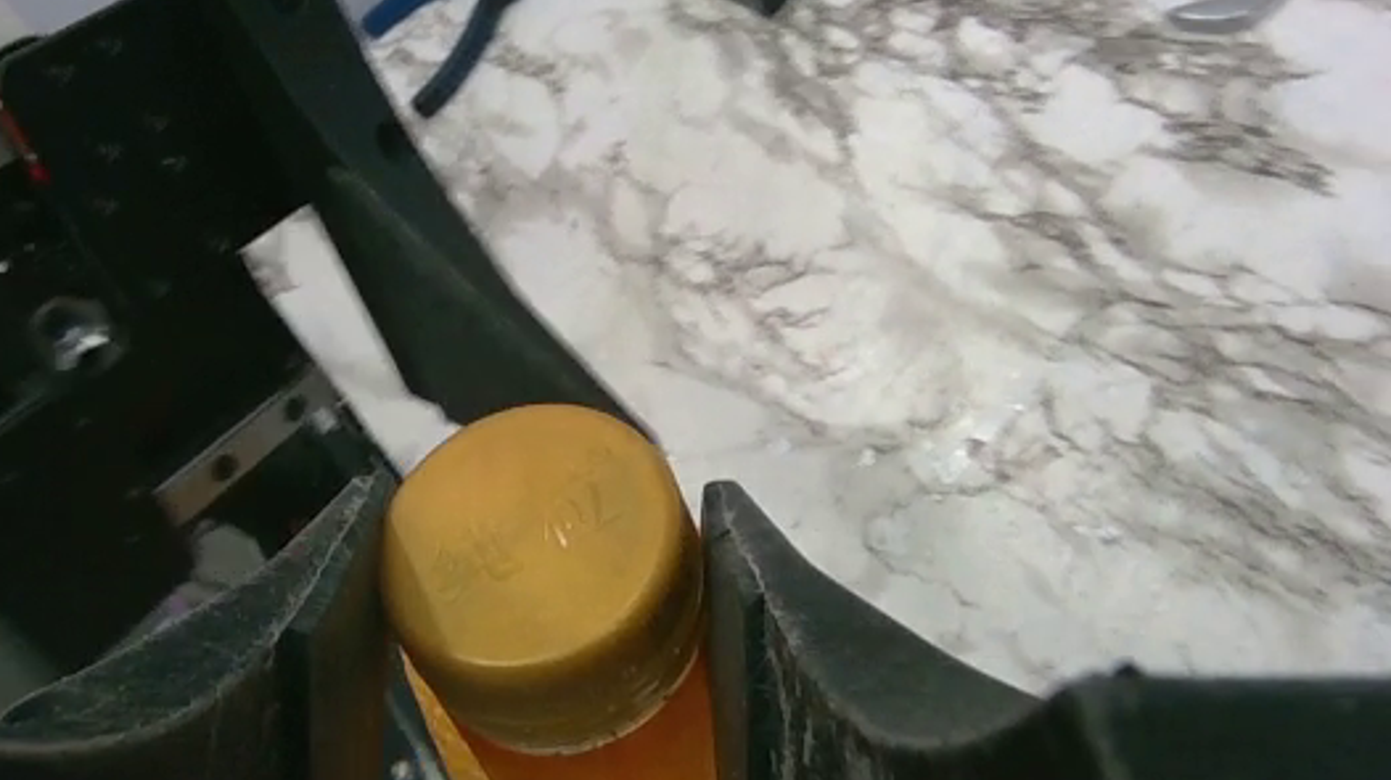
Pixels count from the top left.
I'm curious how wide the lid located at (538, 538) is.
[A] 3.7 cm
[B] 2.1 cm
[A] 3.7 cm
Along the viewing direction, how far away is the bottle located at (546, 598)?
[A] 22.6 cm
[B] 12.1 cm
[B] 12.1 cm
